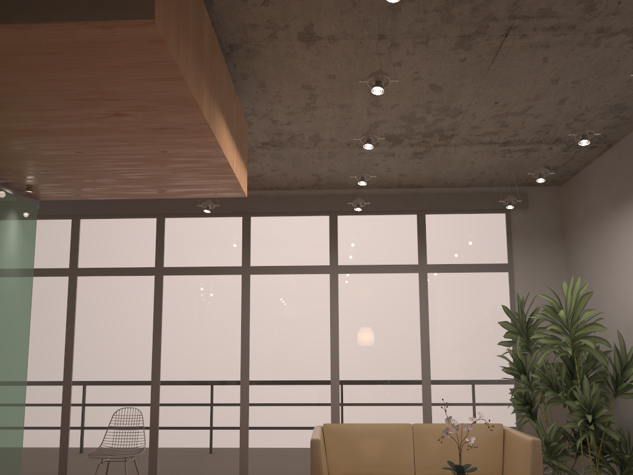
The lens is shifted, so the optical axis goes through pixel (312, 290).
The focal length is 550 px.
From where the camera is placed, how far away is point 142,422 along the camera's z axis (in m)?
6.15

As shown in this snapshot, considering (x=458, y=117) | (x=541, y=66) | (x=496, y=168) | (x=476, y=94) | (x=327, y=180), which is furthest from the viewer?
(x=327, y=180)

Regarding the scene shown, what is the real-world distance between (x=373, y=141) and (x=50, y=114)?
86.0 inches

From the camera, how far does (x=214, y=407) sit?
20.2ft

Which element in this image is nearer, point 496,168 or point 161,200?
point 496,168

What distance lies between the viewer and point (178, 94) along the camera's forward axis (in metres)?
2.52

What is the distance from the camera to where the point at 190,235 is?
6.41 metres

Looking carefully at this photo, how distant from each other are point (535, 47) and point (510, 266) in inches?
122

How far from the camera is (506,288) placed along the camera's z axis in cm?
620

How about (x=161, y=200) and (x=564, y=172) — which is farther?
(x=161, y=200)

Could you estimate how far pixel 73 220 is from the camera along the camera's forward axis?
6.48 metres

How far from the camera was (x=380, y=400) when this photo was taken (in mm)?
6090

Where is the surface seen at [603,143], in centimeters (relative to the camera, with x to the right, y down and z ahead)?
(272, -137, 510)

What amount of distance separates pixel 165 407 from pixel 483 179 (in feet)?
14.4

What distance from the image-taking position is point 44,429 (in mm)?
6188

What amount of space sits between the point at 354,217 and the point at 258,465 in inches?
119

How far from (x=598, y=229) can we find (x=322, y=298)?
9.65 feet

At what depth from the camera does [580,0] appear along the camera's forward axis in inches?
121

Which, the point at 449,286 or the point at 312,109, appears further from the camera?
the point at 449,286

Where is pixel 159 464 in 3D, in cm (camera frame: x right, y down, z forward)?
(-171, 194, 609)

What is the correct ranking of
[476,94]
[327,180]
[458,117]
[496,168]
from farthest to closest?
[327,180] > [496,168] > [458,117] > [476,94]

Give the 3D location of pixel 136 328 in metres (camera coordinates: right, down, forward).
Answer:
(-2.03, 0.44, 6.30)

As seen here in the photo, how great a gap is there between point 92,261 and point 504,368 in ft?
15.5
